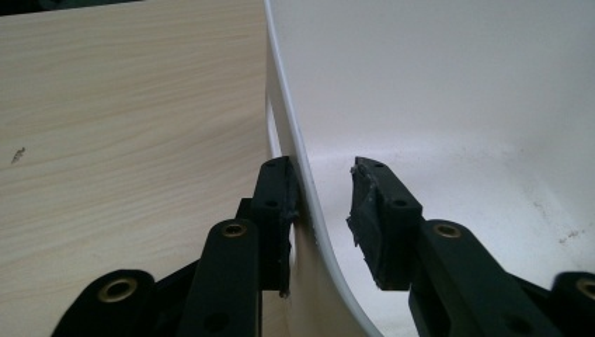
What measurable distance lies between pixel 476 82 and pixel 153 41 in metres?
0.332

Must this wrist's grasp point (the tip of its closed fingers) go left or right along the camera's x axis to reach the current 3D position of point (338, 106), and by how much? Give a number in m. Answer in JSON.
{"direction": "right", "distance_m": 0.023}

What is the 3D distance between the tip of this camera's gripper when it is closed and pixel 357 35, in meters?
0.145

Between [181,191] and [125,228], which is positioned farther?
[181,191]

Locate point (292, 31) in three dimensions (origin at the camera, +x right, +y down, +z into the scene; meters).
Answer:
(-0.003, -0.091, 0.202)

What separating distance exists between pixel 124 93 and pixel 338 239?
241 millimetres

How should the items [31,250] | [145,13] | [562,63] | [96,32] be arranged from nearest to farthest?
1. [31,250]
2. [562,63]
3. [96,32]
4. [145,13]

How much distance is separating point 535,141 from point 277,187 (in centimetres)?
28.0

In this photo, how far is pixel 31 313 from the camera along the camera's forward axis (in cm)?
17.6

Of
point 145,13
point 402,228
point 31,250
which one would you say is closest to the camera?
point 402,228

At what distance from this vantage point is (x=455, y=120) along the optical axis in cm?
26.7

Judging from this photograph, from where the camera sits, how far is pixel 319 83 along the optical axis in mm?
227

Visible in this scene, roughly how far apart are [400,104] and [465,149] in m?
0.077

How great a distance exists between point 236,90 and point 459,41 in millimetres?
201

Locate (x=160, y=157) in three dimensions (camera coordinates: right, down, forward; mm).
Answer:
(-112, -9, 249)

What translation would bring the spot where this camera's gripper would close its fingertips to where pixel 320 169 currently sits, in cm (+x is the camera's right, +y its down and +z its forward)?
(0.9, -0.7, 13.4)

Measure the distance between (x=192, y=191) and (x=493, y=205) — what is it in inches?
9.41

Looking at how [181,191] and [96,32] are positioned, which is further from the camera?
[96,32]

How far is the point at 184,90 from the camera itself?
0.299 meters

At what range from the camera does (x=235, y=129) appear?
0.275 m

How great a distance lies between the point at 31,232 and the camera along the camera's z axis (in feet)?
0.667

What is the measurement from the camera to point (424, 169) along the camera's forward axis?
0.257 m

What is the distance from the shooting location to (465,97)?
0.257 meters

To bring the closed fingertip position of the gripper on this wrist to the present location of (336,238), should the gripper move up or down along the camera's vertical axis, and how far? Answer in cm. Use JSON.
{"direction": "down", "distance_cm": 4.2}

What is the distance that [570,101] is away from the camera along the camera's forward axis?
0.243 metres

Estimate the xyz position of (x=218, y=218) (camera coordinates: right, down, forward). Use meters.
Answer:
(-0.058, 0.036, 0.223)

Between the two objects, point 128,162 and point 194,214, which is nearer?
point 194,214
